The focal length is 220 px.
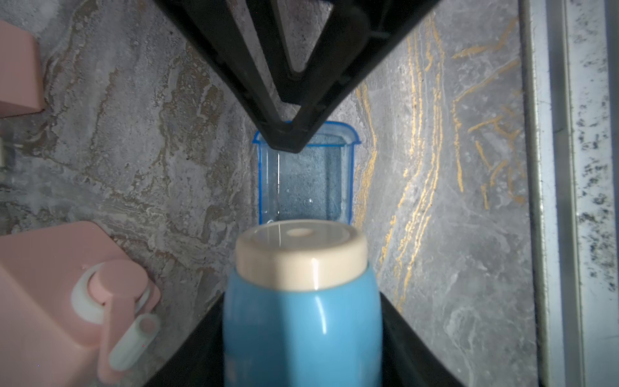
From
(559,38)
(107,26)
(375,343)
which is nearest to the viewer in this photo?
(375,343)

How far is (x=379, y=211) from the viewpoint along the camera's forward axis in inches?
5.40

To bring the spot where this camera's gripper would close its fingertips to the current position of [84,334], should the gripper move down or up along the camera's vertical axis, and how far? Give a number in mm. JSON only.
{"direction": "down", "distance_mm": 17}

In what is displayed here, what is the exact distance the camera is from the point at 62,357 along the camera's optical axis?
0.101m

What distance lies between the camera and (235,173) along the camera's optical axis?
14.4 centimetres

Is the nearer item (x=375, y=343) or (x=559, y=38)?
(x=375, y=343)

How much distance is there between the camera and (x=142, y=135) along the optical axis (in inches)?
5.86

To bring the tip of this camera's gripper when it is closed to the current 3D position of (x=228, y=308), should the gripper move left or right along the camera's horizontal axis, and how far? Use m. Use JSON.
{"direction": "left", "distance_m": 0.023}

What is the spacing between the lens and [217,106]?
14.3 centimetres

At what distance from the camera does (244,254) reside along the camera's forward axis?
6.5 cm

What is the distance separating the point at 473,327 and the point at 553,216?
0.258 ft

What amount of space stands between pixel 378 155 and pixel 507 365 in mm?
145

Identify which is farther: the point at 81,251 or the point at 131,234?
the point at 131,234

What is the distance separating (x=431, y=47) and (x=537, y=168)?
0.303 ft

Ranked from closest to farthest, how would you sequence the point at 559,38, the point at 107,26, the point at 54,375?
1. the point at 54,375
2. the point at 559,38
3. the point at 107,26

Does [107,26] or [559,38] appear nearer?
[559,38]

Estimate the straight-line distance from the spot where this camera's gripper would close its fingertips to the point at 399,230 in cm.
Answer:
7.6

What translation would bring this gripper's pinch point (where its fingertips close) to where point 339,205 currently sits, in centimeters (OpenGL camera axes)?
(2.2, 3.7, -4.4)

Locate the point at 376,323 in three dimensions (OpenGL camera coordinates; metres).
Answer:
(0.021, -0.039, -0.064)

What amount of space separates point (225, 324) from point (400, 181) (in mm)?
117

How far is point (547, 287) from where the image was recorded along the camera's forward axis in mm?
130

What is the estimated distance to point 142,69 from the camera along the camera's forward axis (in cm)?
14.7

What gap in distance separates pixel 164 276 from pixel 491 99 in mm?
237

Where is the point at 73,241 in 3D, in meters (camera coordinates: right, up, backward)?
(-0.140, -0.033, -0.131)

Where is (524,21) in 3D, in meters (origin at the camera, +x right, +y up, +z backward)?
(0.128, 0.088, -0.126)

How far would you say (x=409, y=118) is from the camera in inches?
5.25

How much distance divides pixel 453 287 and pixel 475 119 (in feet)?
0.320
